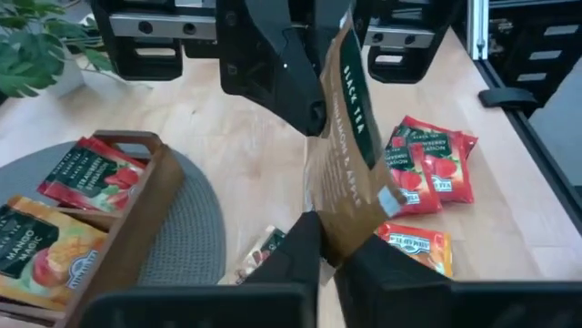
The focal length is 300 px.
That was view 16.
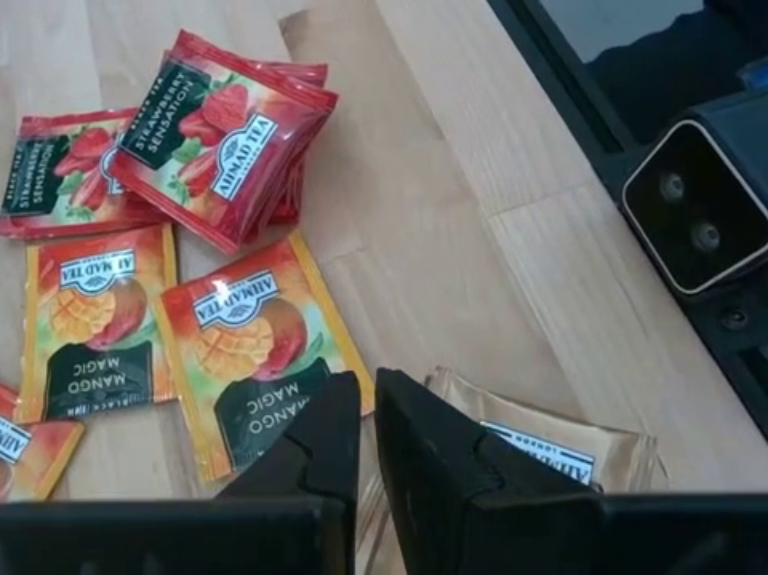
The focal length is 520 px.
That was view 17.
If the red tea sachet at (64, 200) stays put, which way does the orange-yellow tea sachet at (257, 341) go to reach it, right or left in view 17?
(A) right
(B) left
(B)
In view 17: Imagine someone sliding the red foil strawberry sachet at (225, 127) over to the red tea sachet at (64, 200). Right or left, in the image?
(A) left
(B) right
(A)
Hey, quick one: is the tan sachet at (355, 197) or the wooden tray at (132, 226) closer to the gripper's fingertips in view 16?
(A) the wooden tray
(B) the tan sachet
(B)
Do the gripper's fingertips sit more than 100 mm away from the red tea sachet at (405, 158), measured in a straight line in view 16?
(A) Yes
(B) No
(A)
